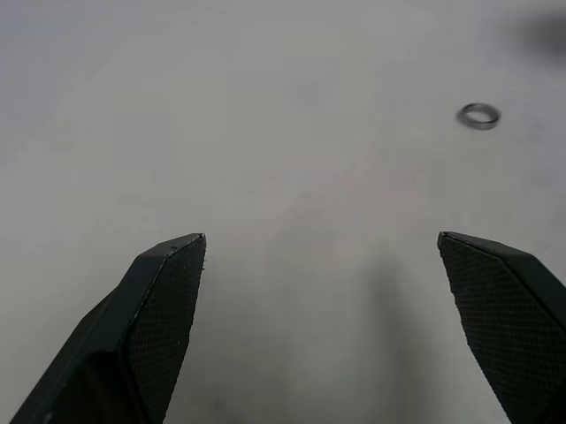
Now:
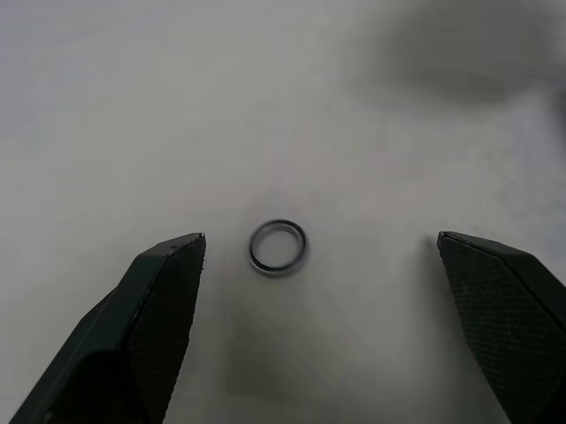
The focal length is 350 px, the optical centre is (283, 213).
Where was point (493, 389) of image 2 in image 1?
on the gripper
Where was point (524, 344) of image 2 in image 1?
on the gripper
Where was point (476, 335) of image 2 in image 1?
on the gripper
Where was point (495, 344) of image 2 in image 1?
on the gripper
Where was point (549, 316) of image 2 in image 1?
on the gripper
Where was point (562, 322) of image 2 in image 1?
on the gripper
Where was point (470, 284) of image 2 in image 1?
on the gripper
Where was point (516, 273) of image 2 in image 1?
on the gripper
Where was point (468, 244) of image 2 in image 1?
on the gripper
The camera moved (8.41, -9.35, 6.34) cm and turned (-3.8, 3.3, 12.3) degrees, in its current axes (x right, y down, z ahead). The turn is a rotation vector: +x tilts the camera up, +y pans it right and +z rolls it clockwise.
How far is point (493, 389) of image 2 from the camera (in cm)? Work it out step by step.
Match in image 1: it moves with the camera, so can't triangulate
Estimated depth ≈ 7.5 cm
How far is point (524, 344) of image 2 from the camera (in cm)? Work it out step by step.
Match in image 1: it moves with the camera, so can't triangulate
Estimated depth ≈ 6.5 cm
